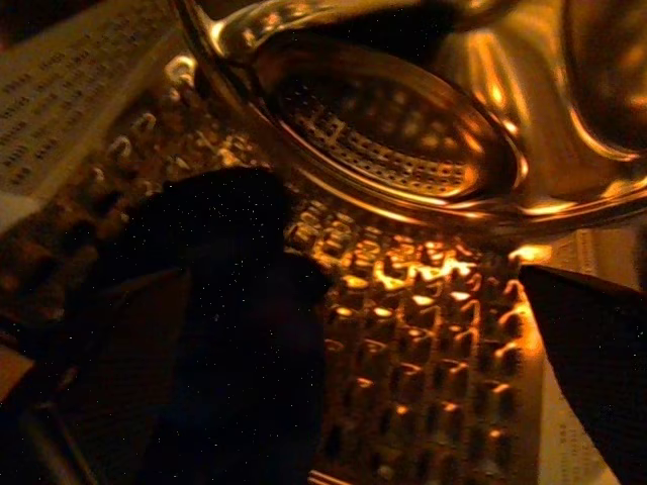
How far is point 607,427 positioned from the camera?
0.078 meters

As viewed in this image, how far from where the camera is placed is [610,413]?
0.252ft

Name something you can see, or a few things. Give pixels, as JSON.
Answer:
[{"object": "perforated drum", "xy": [414, 332]}, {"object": "dark navy garment", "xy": [234, 332]}]
